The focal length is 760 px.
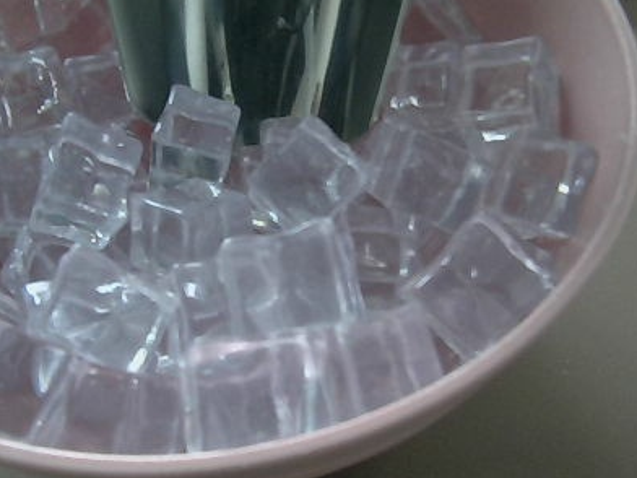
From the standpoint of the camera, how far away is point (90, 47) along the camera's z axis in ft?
0.759

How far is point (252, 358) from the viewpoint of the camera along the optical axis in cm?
15.6

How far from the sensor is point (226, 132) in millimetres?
197

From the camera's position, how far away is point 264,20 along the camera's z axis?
0.572 feet

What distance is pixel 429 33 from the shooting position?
0.230 m

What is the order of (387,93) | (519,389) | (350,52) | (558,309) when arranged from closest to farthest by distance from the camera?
1. (558,309)
2. (350,52)
3. (387,93)
4. (519,389)

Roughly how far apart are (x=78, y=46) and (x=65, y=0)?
0.013m

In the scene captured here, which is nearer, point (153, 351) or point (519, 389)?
point (153, 351)

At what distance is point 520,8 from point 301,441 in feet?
0.454

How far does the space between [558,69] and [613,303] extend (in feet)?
0.300

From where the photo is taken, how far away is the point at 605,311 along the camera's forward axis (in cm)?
24.9

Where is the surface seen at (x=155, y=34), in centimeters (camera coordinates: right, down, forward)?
(-3.9, -4.8, 18.1)

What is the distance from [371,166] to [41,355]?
0.096 metres

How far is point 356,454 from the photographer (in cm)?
14.4

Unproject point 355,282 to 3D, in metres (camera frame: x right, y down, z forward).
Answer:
(0.008, 0.010, 0.176)

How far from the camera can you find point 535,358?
23.9cm

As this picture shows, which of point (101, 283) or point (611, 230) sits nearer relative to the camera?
point (611, 230)

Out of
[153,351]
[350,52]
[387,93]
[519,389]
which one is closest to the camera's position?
[153,351]

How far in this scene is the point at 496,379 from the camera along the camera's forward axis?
235 millimetres

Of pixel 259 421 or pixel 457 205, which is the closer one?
pixel 259 421

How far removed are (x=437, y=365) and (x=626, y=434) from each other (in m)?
0.106

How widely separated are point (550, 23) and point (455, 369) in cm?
10.8

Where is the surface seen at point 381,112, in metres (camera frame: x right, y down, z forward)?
(0.017, -0.034, 0.208)
